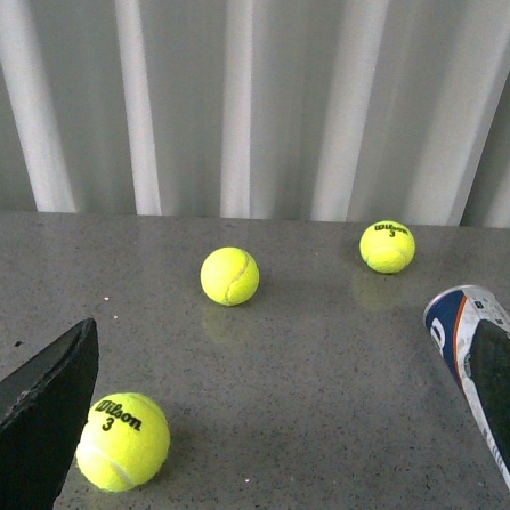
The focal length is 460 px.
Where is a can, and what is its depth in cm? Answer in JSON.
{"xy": [453, 315], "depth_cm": 39.7}
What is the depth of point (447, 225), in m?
0.73
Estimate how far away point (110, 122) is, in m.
0.65
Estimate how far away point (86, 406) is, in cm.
9.4
